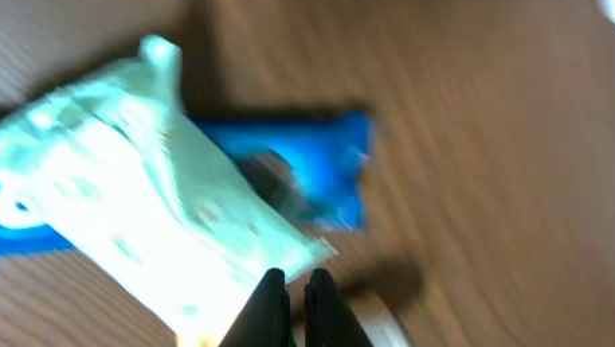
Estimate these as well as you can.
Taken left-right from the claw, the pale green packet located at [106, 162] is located 65 mm to the left.
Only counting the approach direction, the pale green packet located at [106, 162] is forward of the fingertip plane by 63 mm.
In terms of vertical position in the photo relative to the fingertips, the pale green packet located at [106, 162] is further up.
